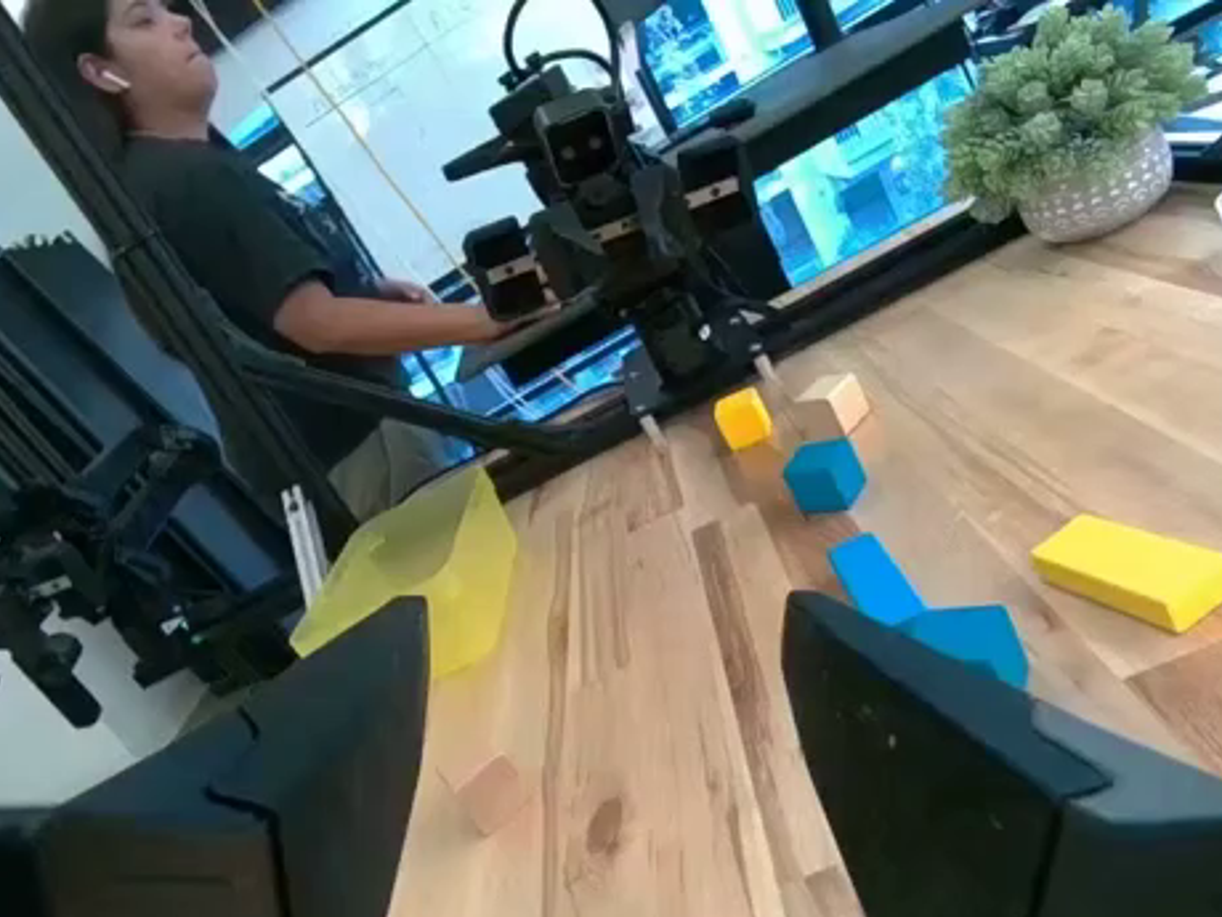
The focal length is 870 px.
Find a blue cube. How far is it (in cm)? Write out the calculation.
Pixel: (822, 474)
Opposite edges: (792, 491), (858, 462)
Size in pixels = √((858 − 792)² + (491 − 462)²) = 72 px
True size ≈ 3.8 cm
Distance = focal length × true size / size in pixels = 870 × 3.8 / 72 = 45.9 cm
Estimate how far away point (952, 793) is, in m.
0.070
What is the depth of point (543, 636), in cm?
53.2
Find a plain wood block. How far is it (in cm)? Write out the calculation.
Pixel: (832, 407)
Opposite edges: (799, 424), (861, 393)
Size in pixels = √((861 − 799)² + (424 − 393)²) = 69 px
True size ≈ 4.5 cm
Distance = focal length × true size / size in pixels = 870 × 4.5 / 69 = 56.7 cm
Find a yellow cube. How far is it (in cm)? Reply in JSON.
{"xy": [739, 410], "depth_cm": 61.1}
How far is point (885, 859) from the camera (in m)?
0.082
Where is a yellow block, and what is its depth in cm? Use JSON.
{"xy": [1164, 580], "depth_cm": 29.8}
